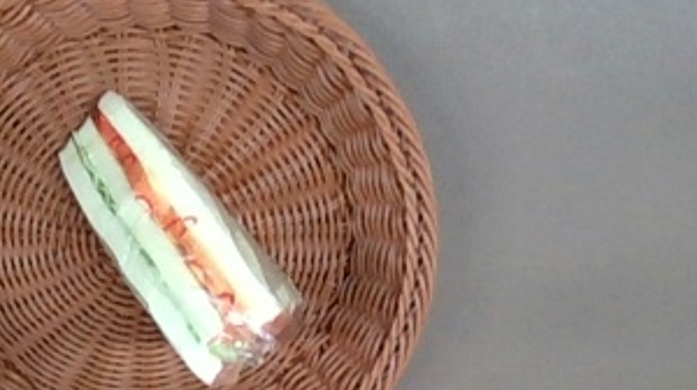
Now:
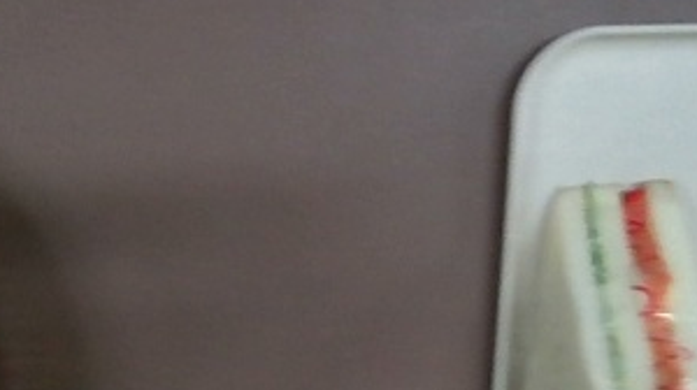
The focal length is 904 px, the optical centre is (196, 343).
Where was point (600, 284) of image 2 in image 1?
out of view
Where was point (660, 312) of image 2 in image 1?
out of view
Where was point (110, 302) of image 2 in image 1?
[505, 189]
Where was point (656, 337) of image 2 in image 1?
out of view
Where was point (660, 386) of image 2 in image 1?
out of view
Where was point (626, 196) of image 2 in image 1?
out of view
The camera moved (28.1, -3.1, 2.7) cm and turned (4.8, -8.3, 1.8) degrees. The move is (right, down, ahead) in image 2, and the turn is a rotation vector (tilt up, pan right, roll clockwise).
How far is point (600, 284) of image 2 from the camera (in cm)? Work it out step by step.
Match in image 1: out of view, so can't triangulate
Depth by eye ≈ 37.6 cm
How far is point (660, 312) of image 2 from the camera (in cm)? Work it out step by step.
Match in image 1: out of view, so can't triangulate
Depth by eye ≈ 36.2 cm
